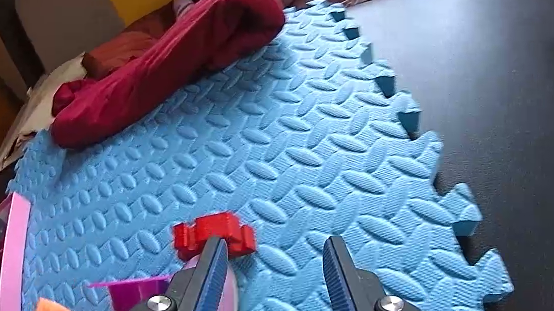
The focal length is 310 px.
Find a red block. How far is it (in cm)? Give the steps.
Pixel: (189, 236)
Endpoints: (173, 241), (253, 231)
Span in the image = √((253 − 173)² + (241 − 231)²) = 81 px
Physical span ≈ 4.7 cm
Depth = focal length × physical span / span in the image = 310 × 4.7 / 81 = 18.0 cm
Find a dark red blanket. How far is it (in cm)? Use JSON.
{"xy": [237, 18], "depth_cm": 27.5}
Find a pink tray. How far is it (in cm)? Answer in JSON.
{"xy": [14, 208], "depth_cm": 27.7}
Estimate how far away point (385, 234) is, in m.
0.17
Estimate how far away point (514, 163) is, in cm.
16.3
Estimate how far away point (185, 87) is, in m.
0.33
